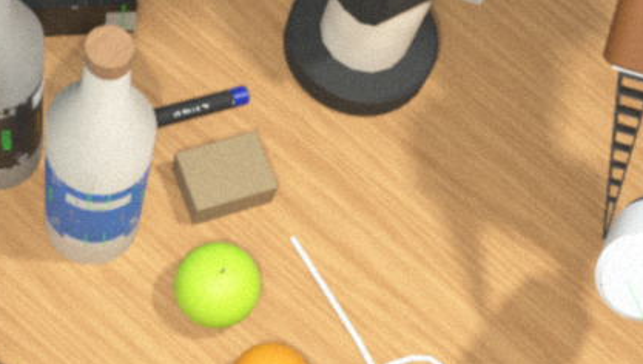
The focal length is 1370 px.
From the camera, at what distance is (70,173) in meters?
0.962

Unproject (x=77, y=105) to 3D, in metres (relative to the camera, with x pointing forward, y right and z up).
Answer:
(0.920, -0.162, 0.051)

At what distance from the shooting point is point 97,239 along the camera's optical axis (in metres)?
1.067

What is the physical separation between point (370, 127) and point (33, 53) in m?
0.352

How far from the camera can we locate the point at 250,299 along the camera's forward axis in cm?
108.1

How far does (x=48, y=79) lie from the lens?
1.176 meters

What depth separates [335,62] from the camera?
3.921 ft

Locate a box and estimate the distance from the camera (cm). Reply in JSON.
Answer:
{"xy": [224, 178], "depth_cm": 113.3}

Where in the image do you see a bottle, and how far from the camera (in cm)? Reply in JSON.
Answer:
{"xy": [97, 155], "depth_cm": 93.8}

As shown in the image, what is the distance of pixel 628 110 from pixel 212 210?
0.362 m

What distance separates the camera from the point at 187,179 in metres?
1.126

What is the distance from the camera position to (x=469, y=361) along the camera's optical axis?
114.8 centimetres

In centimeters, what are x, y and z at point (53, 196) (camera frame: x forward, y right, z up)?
(102.6, -19.9, -1.1)

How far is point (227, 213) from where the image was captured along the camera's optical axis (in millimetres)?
1153
